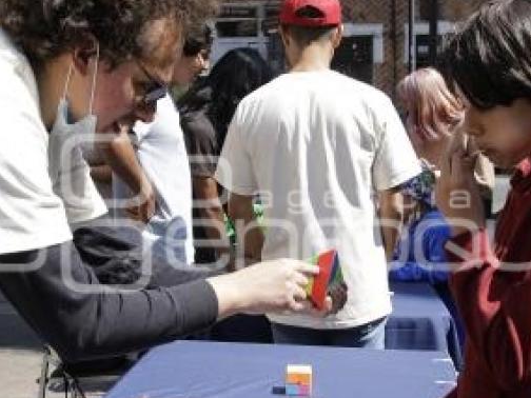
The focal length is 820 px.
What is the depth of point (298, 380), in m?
2.078
